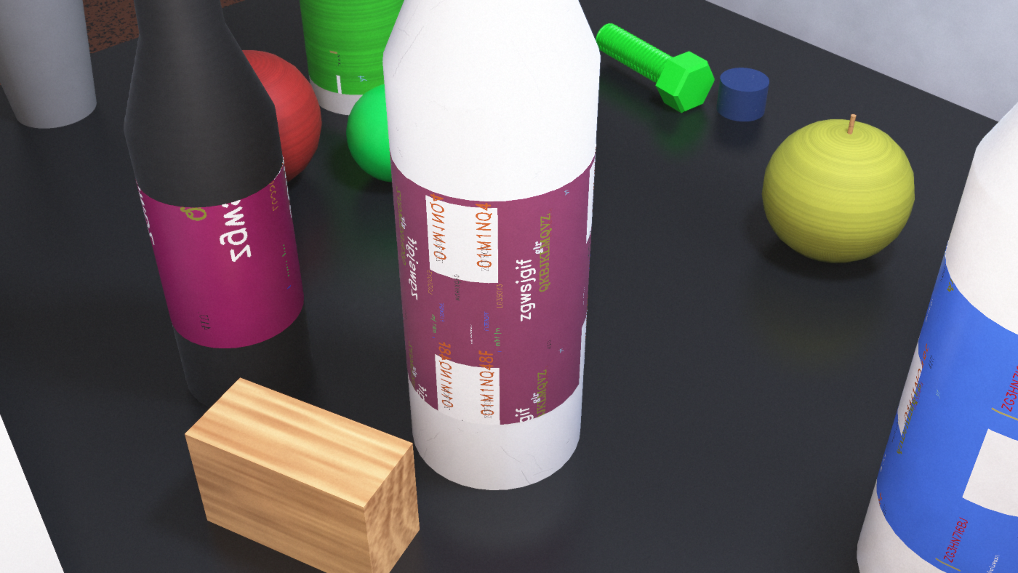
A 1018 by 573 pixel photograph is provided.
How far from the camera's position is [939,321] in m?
0.370

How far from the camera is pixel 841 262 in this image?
0.597 m

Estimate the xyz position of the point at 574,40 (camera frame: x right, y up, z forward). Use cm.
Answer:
(2.2, 8.2, 37.9)

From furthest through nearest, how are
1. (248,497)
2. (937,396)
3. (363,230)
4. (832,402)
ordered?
(363,230), (832,402), (248,497), (937,396)

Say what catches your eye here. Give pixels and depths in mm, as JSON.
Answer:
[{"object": "cylinder", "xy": [742, 94], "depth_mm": 709}, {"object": "block", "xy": [305, 481], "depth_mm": 424}]

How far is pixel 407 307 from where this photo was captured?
451 millimetres

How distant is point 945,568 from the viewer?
1.329 ft

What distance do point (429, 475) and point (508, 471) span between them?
0.037 m

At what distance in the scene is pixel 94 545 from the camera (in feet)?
1.529

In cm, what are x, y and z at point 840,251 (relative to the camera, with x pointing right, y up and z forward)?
(16.8, 1.7, 57.9)

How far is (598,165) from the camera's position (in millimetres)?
683

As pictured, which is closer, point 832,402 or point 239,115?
point 239,115

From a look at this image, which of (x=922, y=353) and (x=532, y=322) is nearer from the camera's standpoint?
(x=922, y=353)

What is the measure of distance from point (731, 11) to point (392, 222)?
0.349 meters

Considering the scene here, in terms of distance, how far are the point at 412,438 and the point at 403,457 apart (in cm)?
7.7

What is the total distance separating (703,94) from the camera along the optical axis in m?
0.731

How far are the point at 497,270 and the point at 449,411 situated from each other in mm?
80

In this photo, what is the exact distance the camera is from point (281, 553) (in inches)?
18.21
